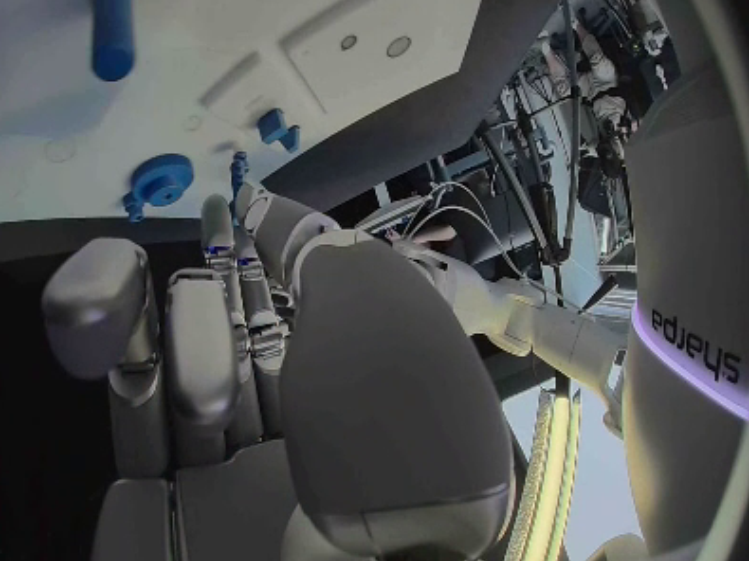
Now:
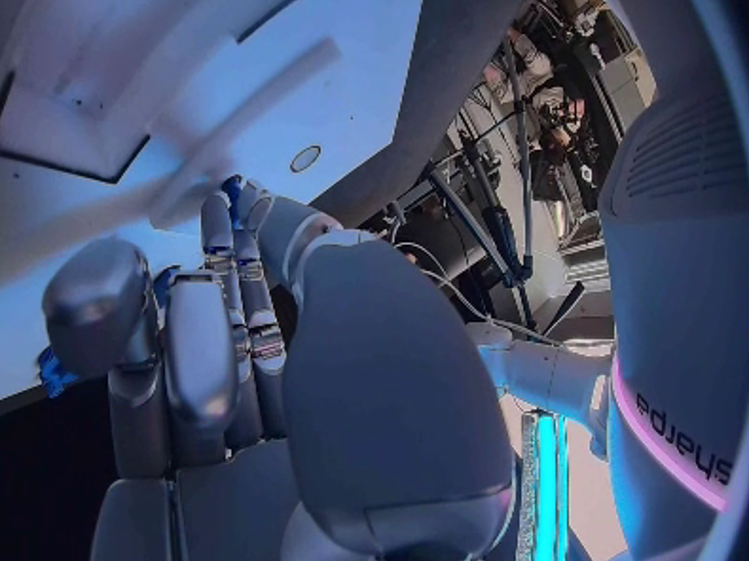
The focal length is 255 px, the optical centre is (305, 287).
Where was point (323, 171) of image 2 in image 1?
[406, 70]
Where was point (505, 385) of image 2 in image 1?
[532, 341]
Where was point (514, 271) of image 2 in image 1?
[553, 250]
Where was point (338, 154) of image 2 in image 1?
[420, 59]
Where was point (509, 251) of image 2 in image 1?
[550, 228]
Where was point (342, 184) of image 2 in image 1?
[412, 100]
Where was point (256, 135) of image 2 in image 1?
[376, 9]
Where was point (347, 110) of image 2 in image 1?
[433, 21]
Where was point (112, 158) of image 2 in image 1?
out of view
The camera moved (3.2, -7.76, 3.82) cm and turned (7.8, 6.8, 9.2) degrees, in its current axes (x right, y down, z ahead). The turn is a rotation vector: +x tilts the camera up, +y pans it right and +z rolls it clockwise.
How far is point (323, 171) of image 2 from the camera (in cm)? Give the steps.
Match in image 1: (406, 70)
Lens distortion: too large to triangulate
Depth ~ 21.3 cm
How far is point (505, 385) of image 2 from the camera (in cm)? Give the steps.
Match in image 1: (532, 341)
Lens distortion: too large to triangulate
Depth ~ 37.9 cm
